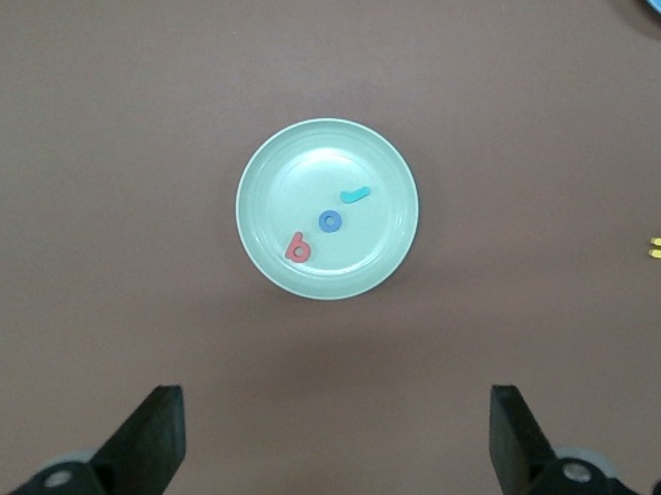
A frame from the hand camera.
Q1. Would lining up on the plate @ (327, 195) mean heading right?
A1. no

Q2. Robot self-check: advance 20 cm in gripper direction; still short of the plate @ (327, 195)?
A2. yes

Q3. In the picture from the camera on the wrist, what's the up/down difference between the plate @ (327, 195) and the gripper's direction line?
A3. 3.1 cm up

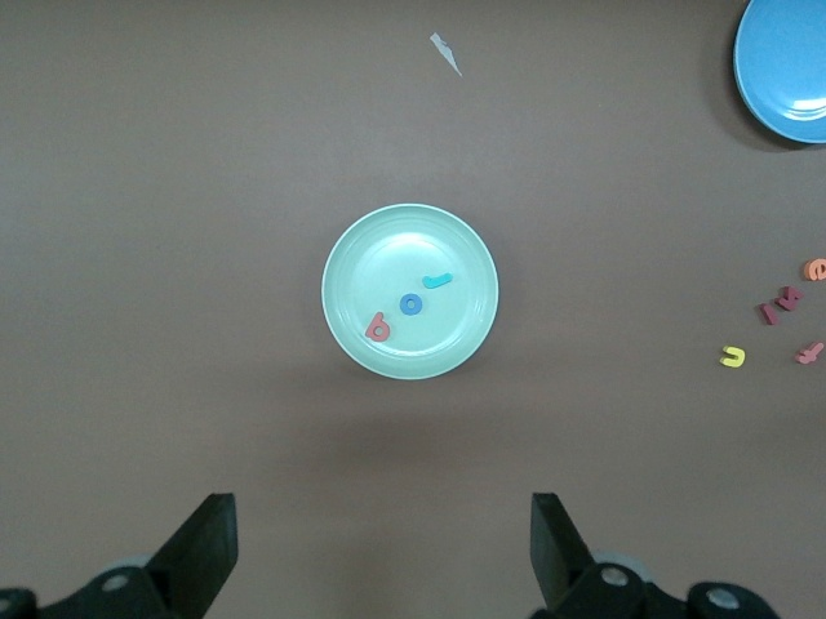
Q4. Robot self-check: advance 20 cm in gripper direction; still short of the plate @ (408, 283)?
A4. yes

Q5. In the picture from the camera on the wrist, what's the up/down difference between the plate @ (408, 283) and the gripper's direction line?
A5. 6.3 cm up

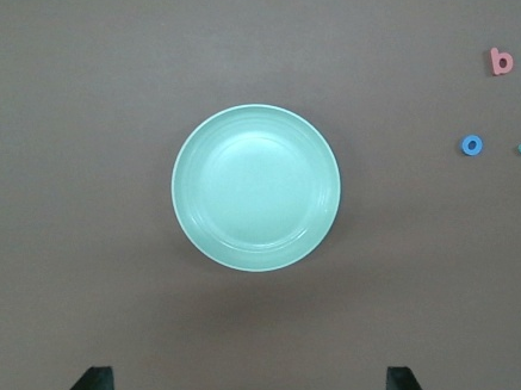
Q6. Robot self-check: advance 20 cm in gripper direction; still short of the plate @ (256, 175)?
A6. yes

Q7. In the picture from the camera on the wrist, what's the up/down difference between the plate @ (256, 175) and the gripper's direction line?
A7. 5.9 cm up

